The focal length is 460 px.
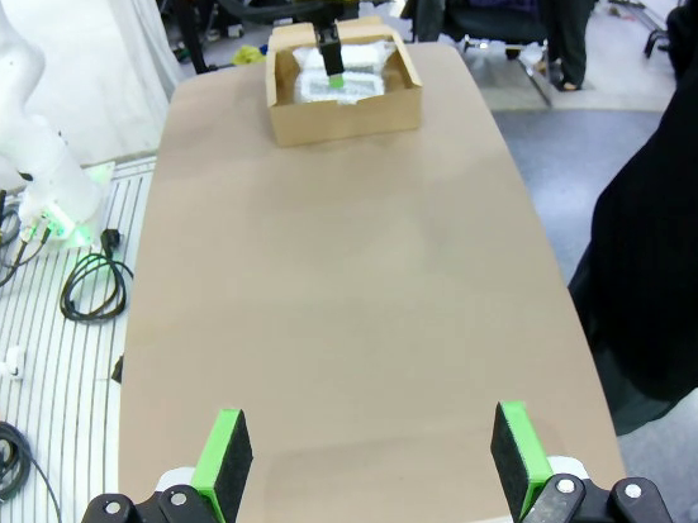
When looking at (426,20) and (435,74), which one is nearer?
(435,74)

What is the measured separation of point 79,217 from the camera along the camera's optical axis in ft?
2.811

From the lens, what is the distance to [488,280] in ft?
1.915

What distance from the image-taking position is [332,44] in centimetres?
58.4

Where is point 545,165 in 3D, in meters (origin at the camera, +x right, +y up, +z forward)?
(0.888, 0.447, 1.949)

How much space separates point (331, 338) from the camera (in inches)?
21.87

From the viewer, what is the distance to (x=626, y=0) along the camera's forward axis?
2.924 meters

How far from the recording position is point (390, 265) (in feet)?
1.992

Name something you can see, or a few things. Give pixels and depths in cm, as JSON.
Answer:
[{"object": "cardboard box", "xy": [343, 113], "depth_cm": 70.8}, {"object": "tabletop", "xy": [338, 303], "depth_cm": 58.2}]

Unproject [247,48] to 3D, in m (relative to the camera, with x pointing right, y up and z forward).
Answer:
(-0.504, 1.054, 2.090)

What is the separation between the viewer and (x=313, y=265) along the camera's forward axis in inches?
24.27

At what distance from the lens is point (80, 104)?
171.0 cm

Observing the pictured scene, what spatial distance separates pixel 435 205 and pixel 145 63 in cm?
174.6

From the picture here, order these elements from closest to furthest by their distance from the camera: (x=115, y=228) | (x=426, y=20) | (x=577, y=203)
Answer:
1. (x=115, y=228)
2. (x=577, y=203)
3. (x=426, y=20)

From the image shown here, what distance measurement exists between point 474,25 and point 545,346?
72.63 inches

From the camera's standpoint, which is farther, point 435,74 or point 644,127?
point 644,127

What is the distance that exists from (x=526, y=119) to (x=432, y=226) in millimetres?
1803

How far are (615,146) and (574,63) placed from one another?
51.1 cm
